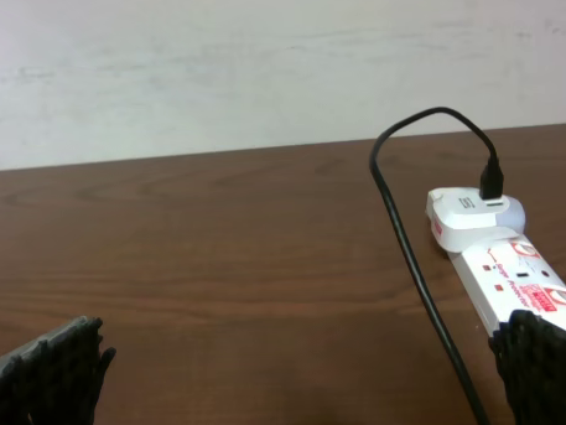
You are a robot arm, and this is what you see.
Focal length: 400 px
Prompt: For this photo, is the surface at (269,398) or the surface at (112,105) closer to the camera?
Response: The surface at (269,398)

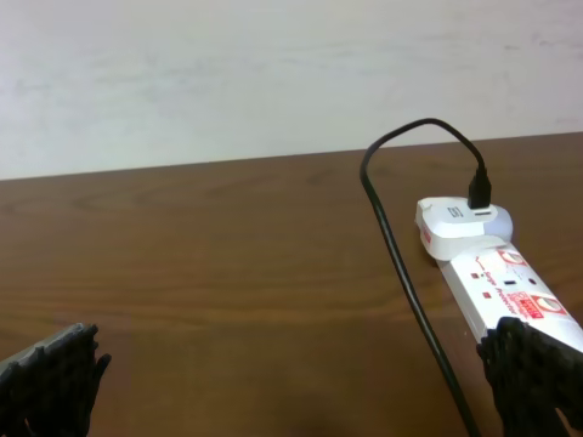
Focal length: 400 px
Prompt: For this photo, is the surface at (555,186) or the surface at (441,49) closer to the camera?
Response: The surface at (555,186)

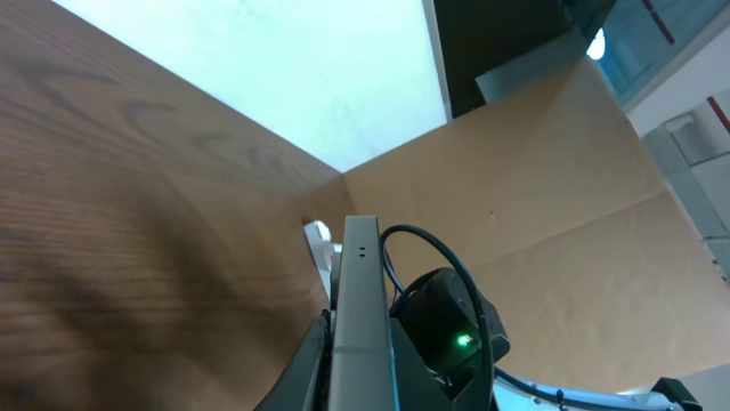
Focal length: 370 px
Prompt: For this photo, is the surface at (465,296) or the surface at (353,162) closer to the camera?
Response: The surface at (465,296)

